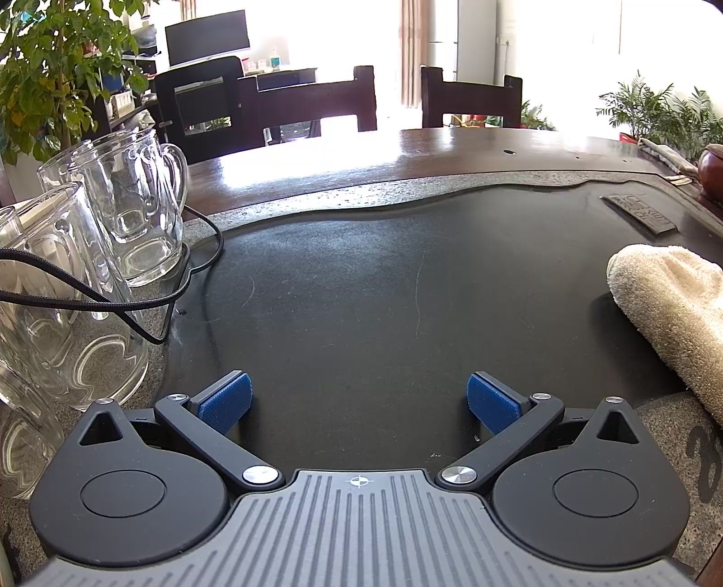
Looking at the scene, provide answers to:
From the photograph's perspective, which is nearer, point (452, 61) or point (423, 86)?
point (423, 86)

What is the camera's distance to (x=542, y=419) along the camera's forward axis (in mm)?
80

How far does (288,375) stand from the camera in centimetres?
16.4

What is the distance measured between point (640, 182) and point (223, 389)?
0.676 metres

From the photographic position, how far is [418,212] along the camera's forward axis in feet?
0.951

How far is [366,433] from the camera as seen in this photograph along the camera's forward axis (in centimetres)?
13.9

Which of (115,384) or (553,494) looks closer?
(553,494)

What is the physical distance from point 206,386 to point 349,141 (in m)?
0.424

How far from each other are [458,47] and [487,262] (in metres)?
3.508

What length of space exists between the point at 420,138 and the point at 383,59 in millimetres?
3286

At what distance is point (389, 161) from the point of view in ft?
1.301

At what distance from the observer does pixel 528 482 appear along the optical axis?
2.19 inches

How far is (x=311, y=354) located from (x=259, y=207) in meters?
0.188

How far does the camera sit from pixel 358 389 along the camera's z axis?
0.516 feet

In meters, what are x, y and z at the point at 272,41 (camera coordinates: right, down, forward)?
(-0.671, -1.989, 2.011)

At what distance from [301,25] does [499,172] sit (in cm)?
326.2

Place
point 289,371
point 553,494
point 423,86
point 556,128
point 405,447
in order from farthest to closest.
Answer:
point 556,128 > point 423,86 > point 289,371 > point 405,447 > point 553,494

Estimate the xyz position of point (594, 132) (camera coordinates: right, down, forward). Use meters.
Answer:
(1.993, -1.394, 2.099)

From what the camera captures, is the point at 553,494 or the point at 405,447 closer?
the point at 553,494

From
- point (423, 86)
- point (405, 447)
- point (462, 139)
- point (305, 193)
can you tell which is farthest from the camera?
point (423, 86)

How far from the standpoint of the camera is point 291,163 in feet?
1.322

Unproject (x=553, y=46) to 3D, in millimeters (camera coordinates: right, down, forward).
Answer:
(1775, -2300, 2063)

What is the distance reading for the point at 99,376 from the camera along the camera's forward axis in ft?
0.466
